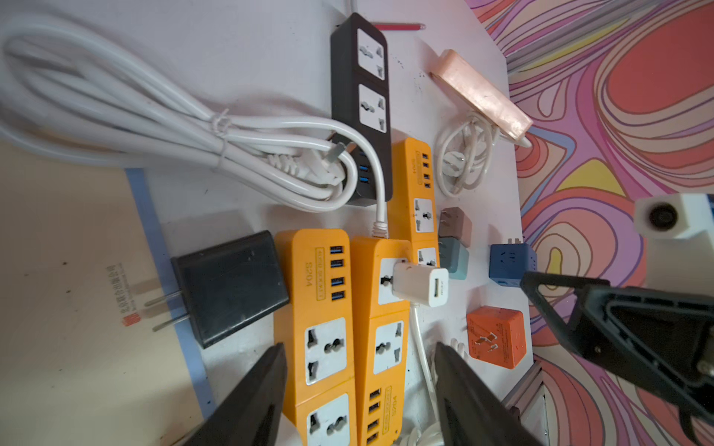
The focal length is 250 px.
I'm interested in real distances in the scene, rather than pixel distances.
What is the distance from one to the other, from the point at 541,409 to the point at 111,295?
786 mm

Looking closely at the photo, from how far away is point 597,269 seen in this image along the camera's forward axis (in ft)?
1.768

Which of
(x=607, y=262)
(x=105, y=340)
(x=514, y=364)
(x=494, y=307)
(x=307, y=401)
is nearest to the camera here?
(x=105, y=340)

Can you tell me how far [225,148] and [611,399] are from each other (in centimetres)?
80.5

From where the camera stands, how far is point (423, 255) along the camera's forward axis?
26.1 cm

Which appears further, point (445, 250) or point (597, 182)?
point (597, 182)

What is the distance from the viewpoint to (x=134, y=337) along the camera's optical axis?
0.128m

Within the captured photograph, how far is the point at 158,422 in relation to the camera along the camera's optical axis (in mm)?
132

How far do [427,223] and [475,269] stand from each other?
0.193 meters

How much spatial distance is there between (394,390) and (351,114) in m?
0.222

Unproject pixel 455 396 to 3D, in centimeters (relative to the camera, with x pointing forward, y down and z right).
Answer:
(7.8, 5.2, 3.0)

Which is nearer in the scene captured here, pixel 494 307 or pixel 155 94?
pixel 155 94

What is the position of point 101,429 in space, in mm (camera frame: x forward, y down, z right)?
(118, 94, -122)

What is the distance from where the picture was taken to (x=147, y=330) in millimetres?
132

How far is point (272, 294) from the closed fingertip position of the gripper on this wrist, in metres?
0.080

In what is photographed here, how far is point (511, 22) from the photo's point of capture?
1.886ft

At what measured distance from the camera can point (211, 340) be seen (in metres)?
0.133

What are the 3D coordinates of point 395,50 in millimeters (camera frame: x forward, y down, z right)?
(314, -199, 46)

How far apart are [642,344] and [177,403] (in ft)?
0.924

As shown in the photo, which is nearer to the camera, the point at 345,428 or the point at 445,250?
the point at 345,428

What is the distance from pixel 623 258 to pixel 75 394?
78.3cm

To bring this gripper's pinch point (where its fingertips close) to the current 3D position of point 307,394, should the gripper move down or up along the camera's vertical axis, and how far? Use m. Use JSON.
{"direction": "down", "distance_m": 0.055}

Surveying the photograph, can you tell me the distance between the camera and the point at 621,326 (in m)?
0.161

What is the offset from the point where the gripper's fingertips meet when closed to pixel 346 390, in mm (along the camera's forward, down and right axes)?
(87, 66, -9)

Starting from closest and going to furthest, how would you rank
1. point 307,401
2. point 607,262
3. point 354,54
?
point 307,401, point 354,54, point 607,262

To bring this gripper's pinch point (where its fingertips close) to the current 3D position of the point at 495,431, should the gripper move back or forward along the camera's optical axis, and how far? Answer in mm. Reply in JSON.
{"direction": "back", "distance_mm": 37}

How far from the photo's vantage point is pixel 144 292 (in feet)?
0.434
